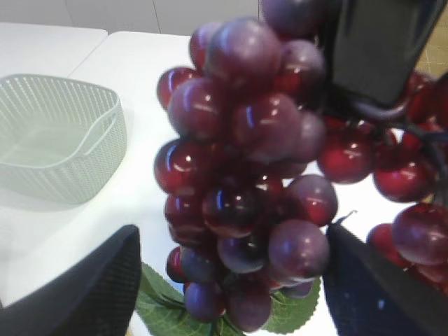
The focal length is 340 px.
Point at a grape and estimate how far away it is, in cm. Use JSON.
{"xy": [204, 297], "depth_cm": 12.3}
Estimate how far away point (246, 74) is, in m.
0.08
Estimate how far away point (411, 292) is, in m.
0.08
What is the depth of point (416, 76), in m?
0.10
